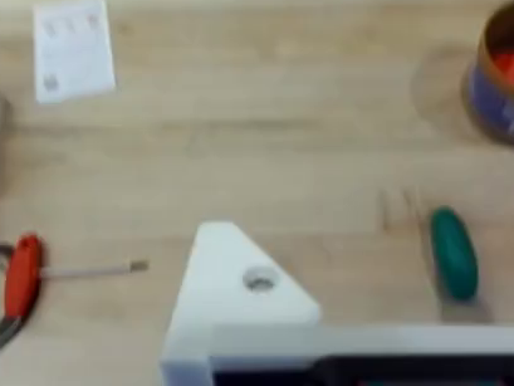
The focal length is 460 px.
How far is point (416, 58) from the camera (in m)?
0.548
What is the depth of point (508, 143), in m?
0.486
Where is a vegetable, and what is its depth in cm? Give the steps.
Location: (453, 253)
Endpoints: (444, 208), (464, 301)
Size in pixels = √((464 - 444)² + (301 - 208)²) = 95 px
True size ≈ 8.5 cm
Distance = focal length · true size / size in pixels = 460 · 8.5 / 95 = 41.2 cm
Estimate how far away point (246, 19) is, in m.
0.585
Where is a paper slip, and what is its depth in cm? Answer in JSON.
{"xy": [76, 47], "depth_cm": 58.0}
